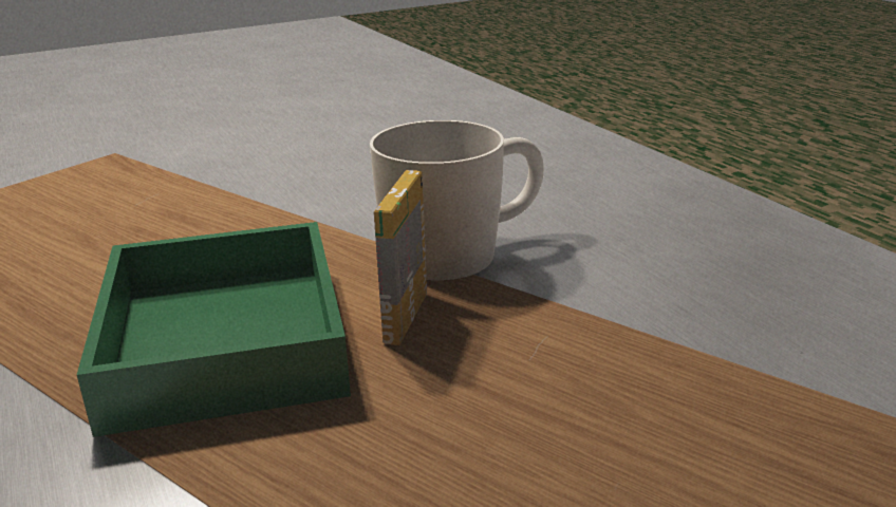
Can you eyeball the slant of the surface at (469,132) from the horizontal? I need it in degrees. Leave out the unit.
89
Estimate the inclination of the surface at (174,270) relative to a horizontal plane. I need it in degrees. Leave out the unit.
90
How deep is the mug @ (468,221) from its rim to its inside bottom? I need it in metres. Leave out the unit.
0.070
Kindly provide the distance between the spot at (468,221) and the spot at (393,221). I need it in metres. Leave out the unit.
0.085
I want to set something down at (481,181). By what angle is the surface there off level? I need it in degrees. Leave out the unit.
88
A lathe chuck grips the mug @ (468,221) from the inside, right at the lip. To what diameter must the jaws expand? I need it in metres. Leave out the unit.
0.075
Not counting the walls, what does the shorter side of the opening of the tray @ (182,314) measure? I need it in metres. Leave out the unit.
0.103
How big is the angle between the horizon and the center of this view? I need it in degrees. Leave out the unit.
26
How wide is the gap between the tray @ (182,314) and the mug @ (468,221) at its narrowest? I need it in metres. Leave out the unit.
0.036
